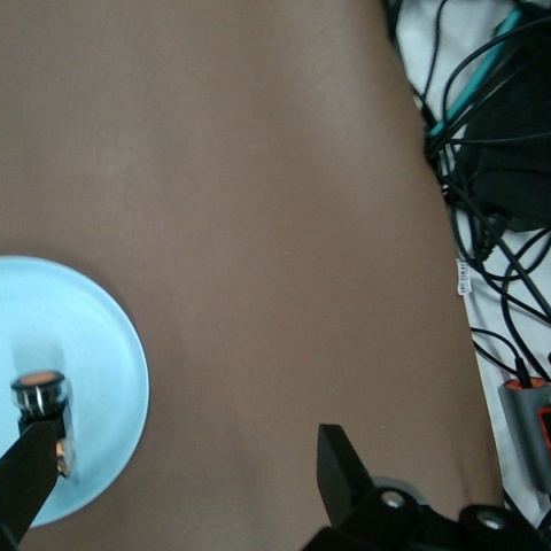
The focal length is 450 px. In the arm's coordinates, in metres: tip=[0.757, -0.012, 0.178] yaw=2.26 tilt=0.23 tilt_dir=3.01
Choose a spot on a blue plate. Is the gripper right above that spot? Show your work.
Blue plate: pixel (0, 318)
Going straight down, the gripper lands at: (161, 379)
Gap right in the image: about -0.115 m
Gap up in the image: about 0.048 m
Image right, in the arm's axes = (cos(yaw), sin(yaw)) = (cos(2.26), sin(2.26)) = (-0.636, 0.772)
Image up, in the arm's axes = (-sin(yaw), cos(yaw)) = (-0.772, -0.636)
Move = gap right * image right + gap up * image up = -0.115 * (-0.636, 0.772) + 0.048 * (-0.772, -0.636) = (0.036, -0.119) m
Target = tip + move = (0.757, -0.012) + (0.036, -0.119) = (0.793, -0.131) m
Distance to move = sqrt(0.036^2 + (-0.119)^2) = 0.124 m
Lined up (within 0.02 m)? 0.124 >= 0.02, so no
